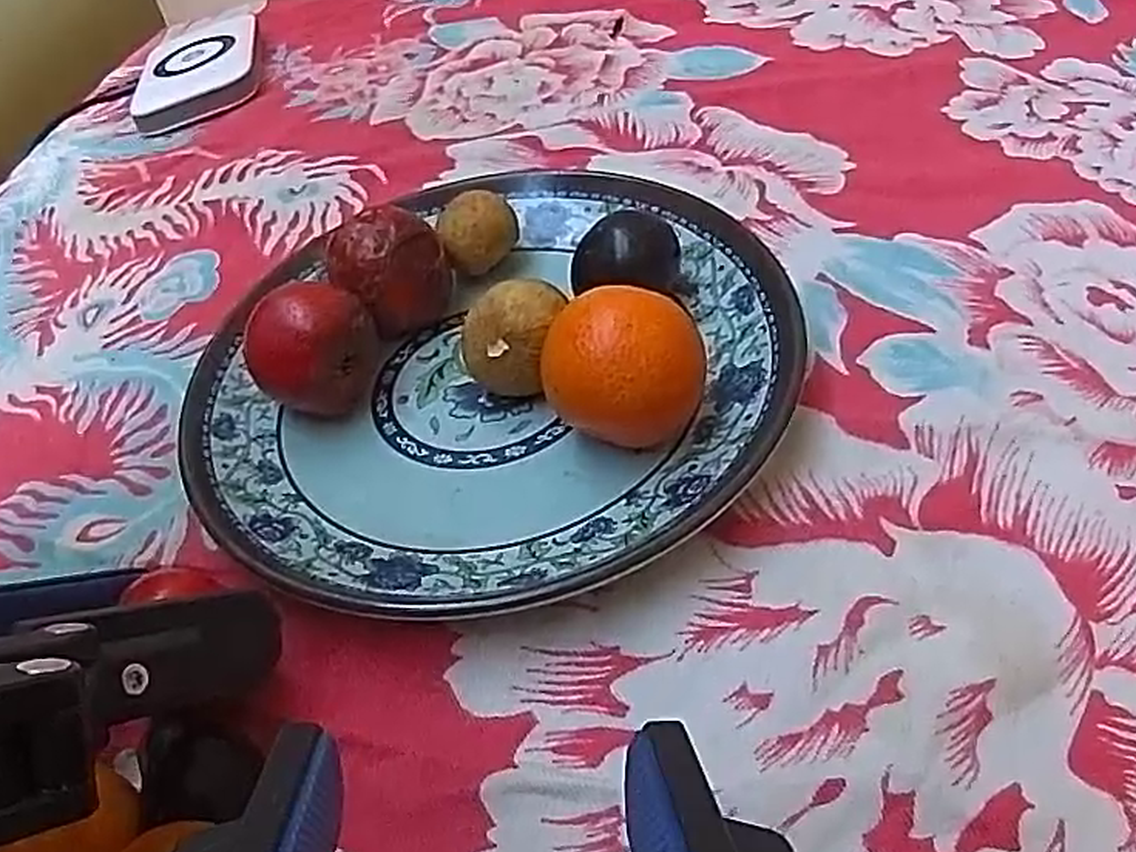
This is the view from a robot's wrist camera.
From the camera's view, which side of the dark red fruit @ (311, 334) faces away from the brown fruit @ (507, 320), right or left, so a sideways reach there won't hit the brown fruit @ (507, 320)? left
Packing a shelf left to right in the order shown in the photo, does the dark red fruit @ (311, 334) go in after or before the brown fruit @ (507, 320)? before
